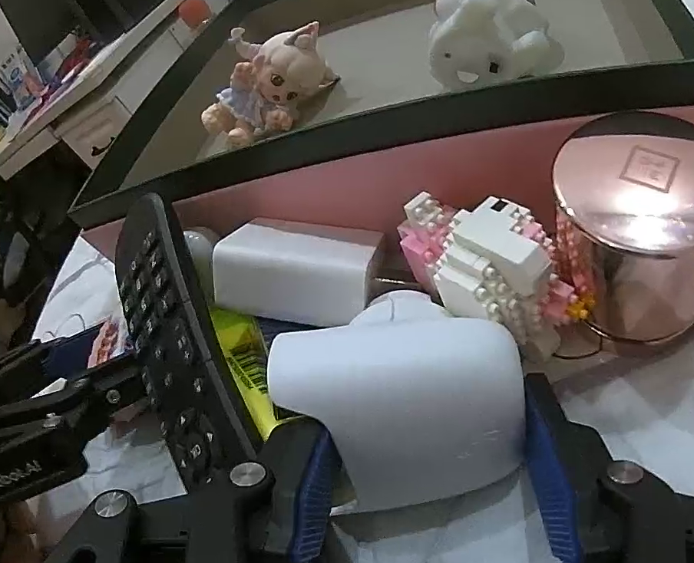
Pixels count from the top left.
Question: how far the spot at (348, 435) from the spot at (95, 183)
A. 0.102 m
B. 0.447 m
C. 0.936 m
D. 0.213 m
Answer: D

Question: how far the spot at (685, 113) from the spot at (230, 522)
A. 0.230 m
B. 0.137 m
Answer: B

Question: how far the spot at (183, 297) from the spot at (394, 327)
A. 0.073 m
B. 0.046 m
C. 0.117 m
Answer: A

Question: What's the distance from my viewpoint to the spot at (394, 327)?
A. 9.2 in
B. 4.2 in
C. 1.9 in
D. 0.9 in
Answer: B

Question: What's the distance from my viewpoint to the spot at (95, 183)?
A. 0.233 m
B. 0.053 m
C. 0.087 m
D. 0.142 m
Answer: A

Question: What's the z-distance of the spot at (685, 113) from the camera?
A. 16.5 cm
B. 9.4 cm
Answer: B

